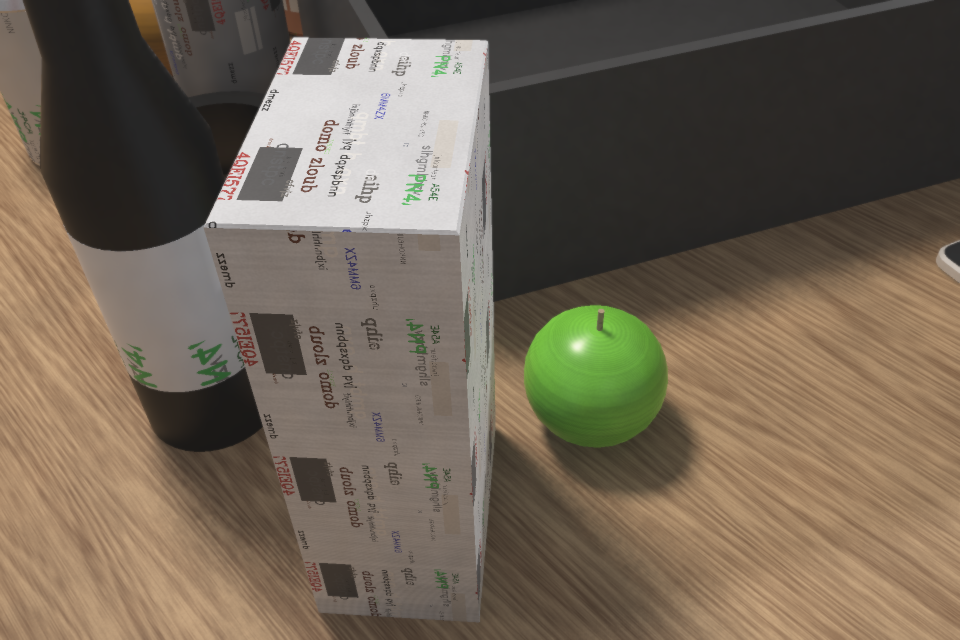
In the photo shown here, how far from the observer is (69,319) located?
18.29 inches

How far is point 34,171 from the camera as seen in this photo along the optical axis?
560 mm

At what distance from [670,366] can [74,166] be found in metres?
0.269

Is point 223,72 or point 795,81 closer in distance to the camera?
point 795,81

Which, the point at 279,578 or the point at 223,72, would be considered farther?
the point at 223,72

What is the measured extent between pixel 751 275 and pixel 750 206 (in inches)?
1.52

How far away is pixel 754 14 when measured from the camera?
0.680 meters

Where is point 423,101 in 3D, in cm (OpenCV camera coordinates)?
(-1.6, -6.0, 25.2)

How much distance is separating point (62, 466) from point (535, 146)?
9.90 inches

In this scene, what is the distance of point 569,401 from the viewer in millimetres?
364

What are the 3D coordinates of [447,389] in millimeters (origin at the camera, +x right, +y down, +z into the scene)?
(-9, 19, 249)

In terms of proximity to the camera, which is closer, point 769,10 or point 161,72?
point 161,72

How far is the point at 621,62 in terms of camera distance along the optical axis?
398 millimetres

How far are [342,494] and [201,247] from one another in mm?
111

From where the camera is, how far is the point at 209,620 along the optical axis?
1.129 ft

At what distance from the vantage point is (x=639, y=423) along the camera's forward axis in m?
0.372

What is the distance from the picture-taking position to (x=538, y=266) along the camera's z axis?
1.510ft
